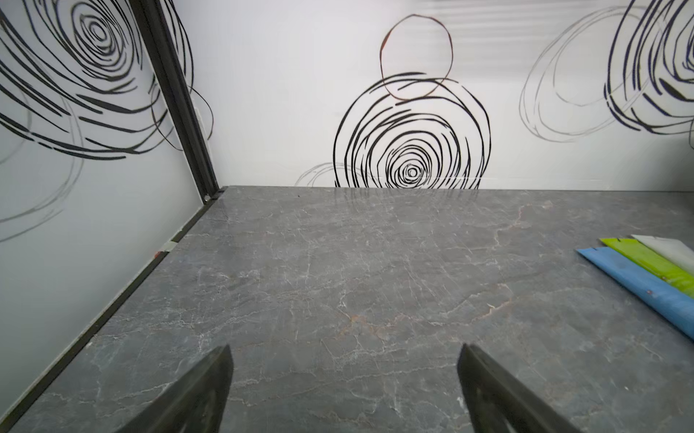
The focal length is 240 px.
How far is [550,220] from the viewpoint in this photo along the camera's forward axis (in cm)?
39.4

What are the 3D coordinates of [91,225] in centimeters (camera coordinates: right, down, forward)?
(-32.9, 1.1, 31.0)

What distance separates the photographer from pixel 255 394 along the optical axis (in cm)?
20.3

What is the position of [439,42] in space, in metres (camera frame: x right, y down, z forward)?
(0.151, -0.266, 0.401)

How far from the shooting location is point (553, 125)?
0.462 m

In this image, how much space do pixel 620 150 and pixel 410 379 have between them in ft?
1.963

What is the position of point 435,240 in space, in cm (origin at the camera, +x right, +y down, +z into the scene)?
(12.9, 3.3, 35.9)

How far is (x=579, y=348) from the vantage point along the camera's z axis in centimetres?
23.1

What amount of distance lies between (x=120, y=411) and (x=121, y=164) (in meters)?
0.307

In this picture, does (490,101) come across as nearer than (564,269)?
No

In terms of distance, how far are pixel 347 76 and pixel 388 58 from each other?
7.3cm

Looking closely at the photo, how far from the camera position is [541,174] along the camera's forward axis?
50.7cm

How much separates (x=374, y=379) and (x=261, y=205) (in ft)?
1.087

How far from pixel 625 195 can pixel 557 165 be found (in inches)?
4.56

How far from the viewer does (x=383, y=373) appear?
0.215 m

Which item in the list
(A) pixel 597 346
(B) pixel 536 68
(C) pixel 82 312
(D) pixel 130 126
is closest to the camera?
(A) pixel 597 346

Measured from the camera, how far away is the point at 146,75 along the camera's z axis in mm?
393

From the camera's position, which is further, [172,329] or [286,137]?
[286,137]

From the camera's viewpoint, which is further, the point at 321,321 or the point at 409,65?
the point at 409,65

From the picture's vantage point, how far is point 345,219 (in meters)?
0.405

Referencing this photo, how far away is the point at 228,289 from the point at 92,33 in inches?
14.09

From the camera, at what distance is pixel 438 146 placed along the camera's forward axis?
0.488 m

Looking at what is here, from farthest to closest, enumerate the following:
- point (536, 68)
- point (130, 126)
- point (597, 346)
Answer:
1. point (536, 68)
2. point (130, 126)
3. point (597, 346)
